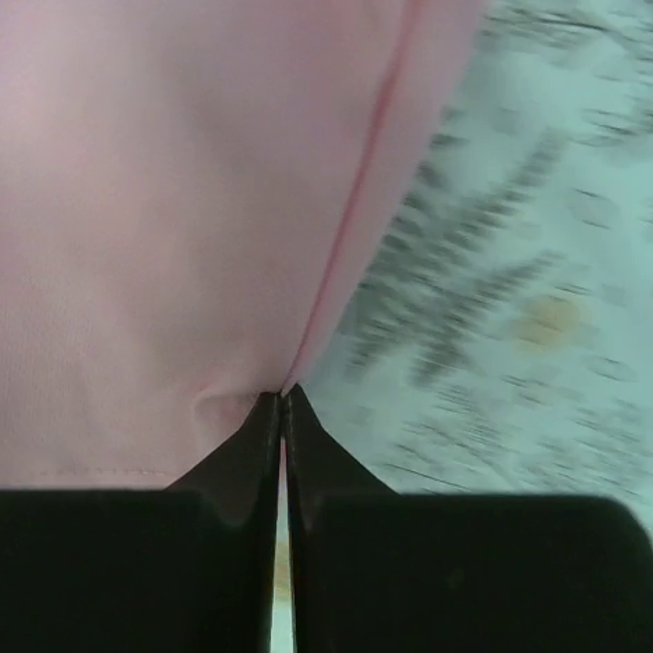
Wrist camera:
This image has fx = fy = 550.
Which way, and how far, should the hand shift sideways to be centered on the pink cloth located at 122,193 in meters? 0.038 m left.
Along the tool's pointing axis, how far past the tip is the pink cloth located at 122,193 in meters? 0.025 m.
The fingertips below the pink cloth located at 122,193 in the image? Yes.
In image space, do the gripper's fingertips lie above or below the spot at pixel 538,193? Below.
